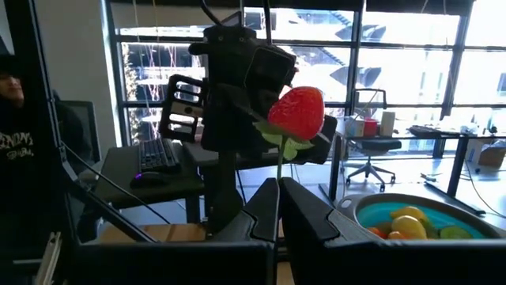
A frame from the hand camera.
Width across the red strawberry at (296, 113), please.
20mm.
